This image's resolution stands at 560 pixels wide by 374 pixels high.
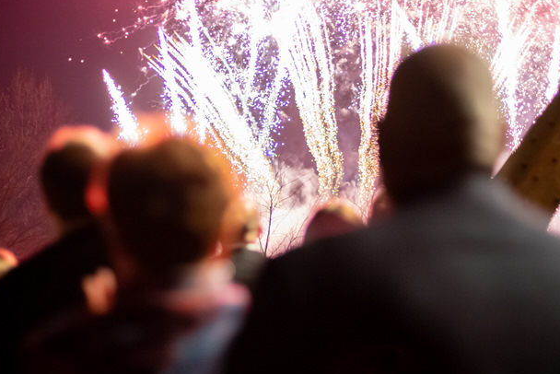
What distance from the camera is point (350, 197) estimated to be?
57.5 meters

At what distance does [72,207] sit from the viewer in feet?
9.14

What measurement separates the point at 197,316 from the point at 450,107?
74cm

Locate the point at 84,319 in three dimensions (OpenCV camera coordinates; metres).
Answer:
(-0.46, 0.31, 2.05)

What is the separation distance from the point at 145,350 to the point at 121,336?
64 millimetres

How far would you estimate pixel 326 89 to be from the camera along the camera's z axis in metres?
31.1

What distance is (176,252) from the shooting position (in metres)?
2.07

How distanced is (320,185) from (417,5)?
32807mm

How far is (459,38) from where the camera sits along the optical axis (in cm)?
2870

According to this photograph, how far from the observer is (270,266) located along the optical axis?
1.74 metres

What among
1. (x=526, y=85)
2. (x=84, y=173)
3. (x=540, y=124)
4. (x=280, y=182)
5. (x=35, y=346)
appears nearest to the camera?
(x=35, y=346)

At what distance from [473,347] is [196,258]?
0.72 metres

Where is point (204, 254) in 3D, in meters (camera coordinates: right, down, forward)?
(-0.18, 0.16, 2.12)

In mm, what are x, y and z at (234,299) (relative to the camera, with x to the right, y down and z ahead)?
(-110, 273, 2130)

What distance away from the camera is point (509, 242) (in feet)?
5.77

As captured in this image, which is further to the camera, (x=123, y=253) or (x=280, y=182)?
(x=280, y=182)

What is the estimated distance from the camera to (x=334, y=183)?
52076 millimetres

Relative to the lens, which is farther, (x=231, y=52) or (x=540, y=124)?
(x=231, y=52)

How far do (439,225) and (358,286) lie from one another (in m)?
0.21

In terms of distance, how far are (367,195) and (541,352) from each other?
40.8 meters

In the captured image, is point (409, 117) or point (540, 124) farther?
point (540, 124)

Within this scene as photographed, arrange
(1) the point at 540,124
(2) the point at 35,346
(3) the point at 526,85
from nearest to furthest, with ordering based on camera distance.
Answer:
(2) the point at 35,346 → (1) the point at 540,124 → (3) the point at 526,85

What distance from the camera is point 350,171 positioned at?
55592 millimetres
